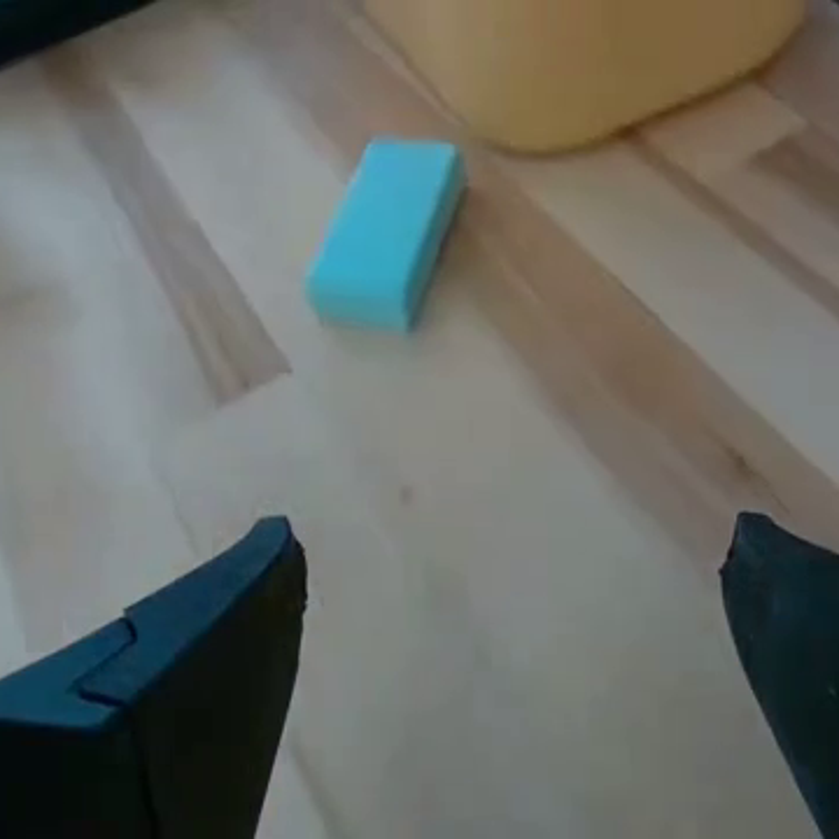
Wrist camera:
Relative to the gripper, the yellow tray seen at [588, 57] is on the right.
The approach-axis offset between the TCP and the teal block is 0.130 meters.
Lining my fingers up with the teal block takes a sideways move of 0.026 meters left.
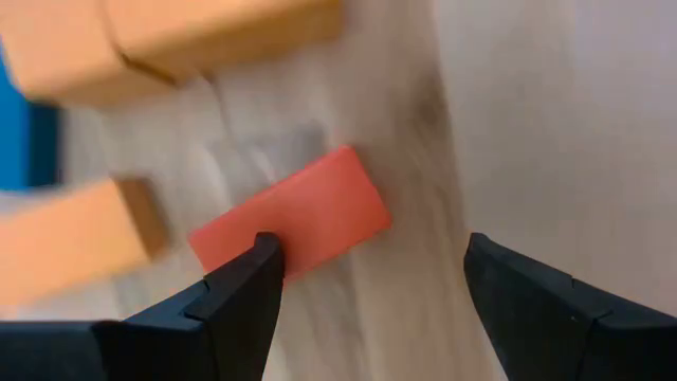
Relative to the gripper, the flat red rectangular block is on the left.
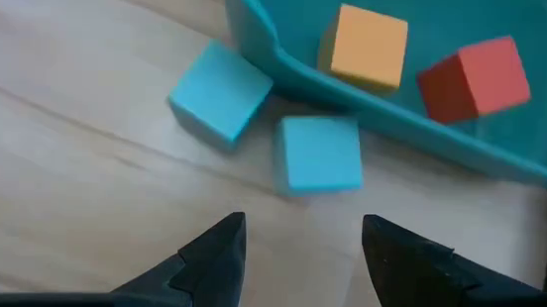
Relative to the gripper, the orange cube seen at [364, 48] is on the right.
